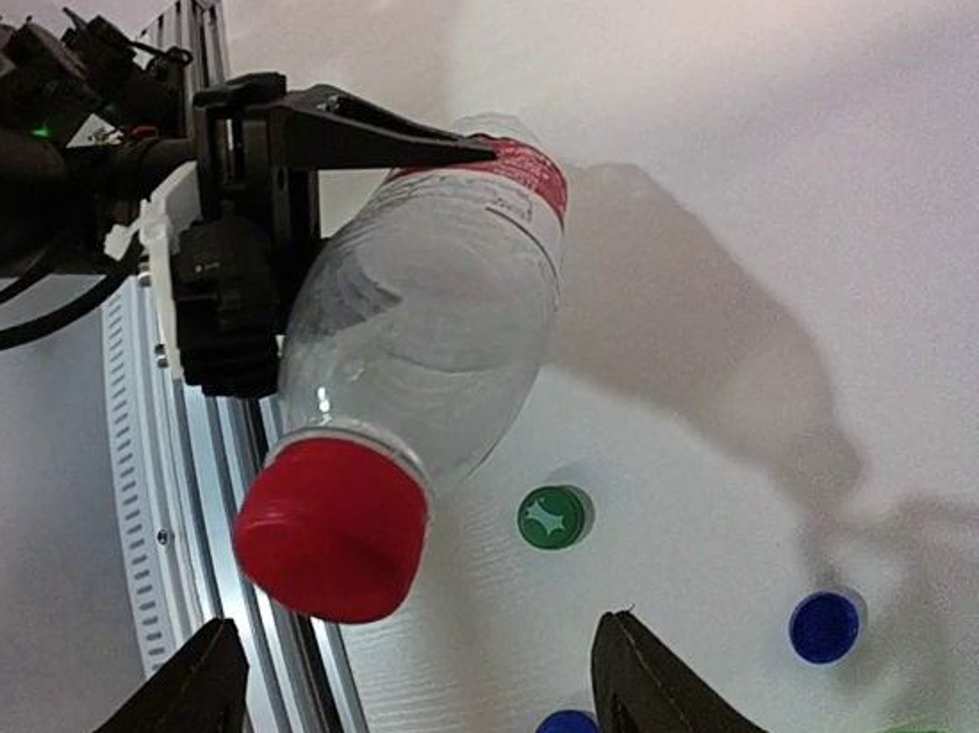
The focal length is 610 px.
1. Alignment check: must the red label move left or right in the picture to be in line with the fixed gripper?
Left
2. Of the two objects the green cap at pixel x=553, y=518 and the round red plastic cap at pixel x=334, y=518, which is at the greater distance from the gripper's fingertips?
The green cap
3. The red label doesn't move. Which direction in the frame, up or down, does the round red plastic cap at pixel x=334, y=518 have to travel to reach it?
Up
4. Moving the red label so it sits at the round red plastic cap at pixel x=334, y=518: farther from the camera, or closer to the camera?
Closer
